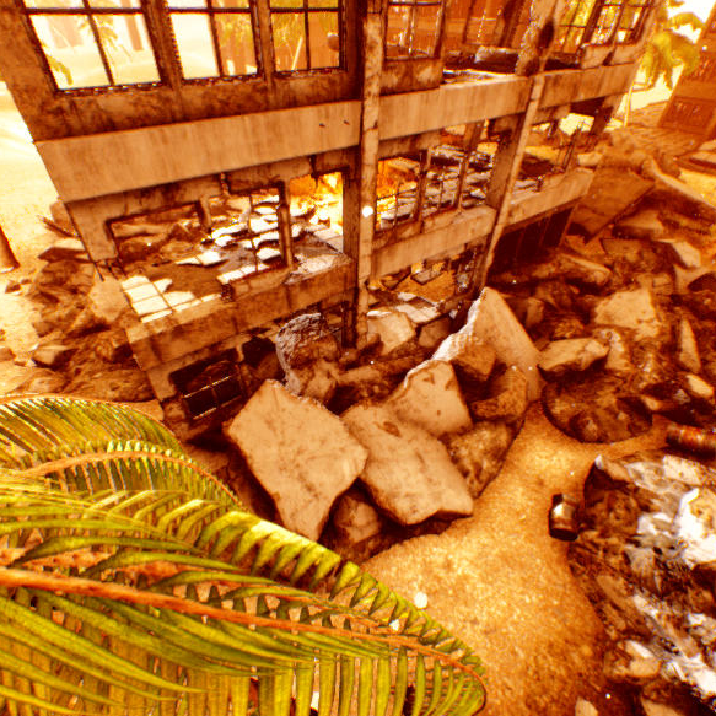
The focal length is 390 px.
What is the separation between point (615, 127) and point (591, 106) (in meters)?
31.1

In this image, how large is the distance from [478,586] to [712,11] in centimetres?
4596

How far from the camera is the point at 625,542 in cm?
792

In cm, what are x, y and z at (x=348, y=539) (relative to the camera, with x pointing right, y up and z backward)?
(-21, -364, -782)

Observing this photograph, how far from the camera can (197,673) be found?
1592mm

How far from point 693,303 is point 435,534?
10528mm

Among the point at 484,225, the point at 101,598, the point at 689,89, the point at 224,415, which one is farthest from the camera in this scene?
the point at 689,89

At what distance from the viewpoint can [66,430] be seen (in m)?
3.03

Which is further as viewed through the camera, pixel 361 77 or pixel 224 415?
pixel 224 415

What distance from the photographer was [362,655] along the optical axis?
3.31 ft

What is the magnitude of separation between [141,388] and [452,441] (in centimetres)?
853

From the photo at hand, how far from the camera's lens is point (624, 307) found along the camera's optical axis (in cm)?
1196

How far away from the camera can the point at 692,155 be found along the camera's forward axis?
1107 inches

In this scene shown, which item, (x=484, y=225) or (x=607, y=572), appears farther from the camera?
(x=484, y=225)

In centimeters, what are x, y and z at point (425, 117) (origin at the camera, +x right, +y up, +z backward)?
(132, 473, -782)

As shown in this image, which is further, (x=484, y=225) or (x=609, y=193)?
(x=609, y=193)

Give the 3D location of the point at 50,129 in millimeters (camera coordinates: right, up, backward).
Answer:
(-3655, 2712, -4607)

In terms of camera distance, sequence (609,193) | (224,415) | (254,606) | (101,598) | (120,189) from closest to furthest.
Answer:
(101,598), (120,189), (254,606), (224,415), (609,193)

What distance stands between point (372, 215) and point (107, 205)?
4.83 metres

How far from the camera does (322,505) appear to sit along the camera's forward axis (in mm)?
7403

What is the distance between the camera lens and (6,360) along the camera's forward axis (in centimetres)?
1149

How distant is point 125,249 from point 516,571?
1459cm

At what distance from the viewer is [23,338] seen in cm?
1220
